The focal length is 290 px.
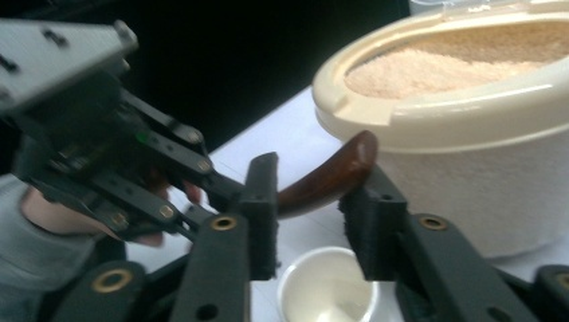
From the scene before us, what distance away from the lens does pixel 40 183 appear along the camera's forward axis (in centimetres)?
15.1

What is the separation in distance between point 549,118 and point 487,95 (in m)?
0.028

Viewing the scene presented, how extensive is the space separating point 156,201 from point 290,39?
53.17 inches

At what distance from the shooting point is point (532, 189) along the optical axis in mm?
163

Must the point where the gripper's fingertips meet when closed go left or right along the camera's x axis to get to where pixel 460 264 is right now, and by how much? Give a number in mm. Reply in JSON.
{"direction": "right", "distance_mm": 25}

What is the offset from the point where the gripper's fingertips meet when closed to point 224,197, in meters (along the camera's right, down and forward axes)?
(-0.043, 0.013, 0.056)

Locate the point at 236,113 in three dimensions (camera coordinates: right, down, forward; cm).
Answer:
(-20.8, -21.7, 131.0)

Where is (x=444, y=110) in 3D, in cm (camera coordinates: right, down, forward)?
(7.9, -2.5, 14.2)

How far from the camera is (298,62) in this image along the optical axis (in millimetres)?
1431

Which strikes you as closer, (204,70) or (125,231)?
(125,231)

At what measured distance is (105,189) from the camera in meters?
0.152

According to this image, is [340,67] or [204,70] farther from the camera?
[204,70]

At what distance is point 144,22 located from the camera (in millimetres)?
987

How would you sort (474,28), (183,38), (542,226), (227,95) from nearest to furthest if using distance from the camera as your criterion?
(542,226), (474,28), (183,38), (227,95)

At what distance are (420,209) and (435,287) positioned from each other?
154mm

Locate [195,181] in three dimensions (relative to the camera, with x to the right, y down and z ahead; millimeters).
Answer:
(-53, 12, 176)

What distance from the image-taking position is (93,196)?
0.153m

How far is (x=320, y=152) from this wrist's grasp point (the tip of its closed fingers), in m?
0.327

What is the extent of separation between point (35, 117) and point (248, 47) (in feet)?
3.998

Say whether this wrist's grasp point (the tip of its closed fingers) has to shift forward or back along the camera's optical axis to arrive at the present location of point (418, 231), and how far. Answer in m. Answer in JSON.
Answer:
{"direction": "back", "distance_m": 0.045}

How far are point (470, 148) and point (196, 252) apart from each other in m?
0.140

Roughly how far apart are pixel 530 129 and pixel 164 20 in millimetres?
1145

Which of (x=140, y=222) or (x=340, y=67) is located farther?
(x=340, y=67)

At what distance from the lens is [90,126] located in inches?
6.09

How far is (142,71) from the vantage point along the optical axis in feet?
3.388

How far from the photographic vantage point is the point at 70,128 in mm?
145

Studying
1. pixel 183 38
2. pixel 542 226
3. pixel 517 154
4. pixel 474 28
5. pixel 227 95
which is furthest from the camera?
pixel 227 95
